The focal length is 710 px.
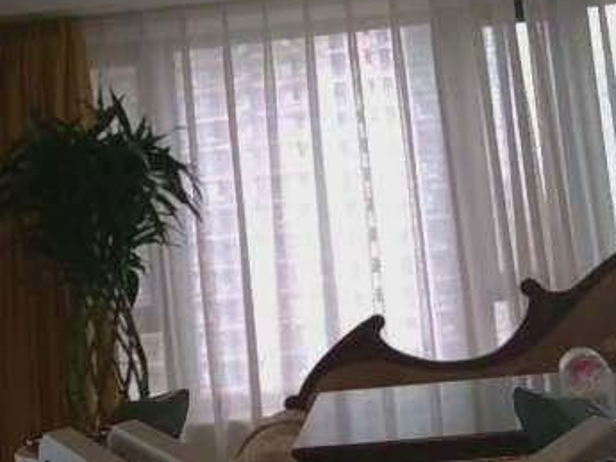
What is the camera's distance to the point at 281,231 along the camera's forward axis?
10.292ft

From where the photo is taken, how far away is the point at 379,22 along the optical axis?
3.21m

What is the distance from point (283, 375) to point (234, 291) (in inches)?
16.72

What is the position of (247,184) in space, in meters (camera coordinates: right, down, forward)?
(-0.269, -0.208, 3.167)

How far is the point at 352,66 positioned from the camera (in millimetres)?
3188

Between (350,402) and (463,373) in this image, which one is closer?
(350,402)

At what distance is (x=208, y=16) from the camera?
3250 mm

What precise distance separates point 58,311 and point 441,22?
2.12 meters

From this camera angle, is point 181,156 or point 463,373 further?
point 181,156

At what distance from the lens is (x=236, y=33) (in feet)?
10.62

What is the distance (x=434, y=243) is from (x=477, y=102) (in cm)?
66.6

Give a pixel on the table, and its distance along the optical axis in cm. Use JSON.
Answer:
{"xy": [457, 416], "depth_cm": 92.8}

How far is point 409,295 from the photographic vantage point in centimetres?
308.4

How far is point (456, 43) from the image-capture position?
318.6 centimetres

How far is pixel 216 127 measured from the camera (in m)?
3.20

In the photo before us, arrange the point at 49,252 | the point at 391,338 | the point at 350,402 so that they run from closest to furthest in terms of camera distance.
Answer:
the point at 350,402 < the point at 49,252 < the point at 391,338

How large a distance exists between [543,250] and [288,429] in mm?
1576

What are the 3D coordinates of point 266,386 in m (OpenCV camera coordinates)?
(-0.177, 0.680, 3.076)
